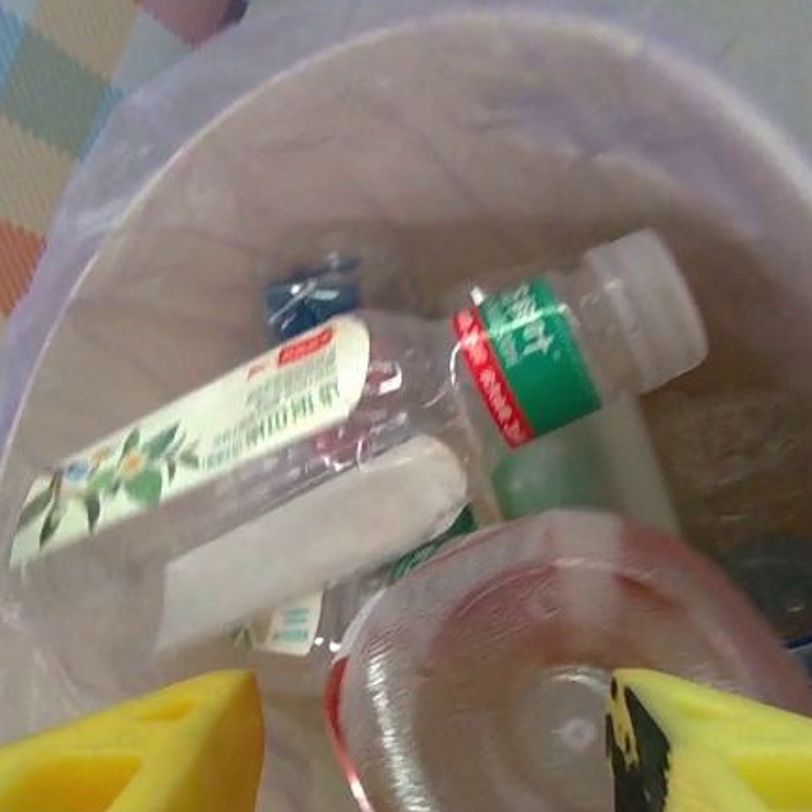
Input: Based on the wrist camera, what up or down move of the end effector aligns it with the bin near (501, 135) in mm?
Output: Up by 55 millimetres
Input: After a 200 millimetres push forward along its pointing axis, is the end effector still shy of the bin? True or false?
Output: False
Input: left or right of the jaws: the bin
Output: Right
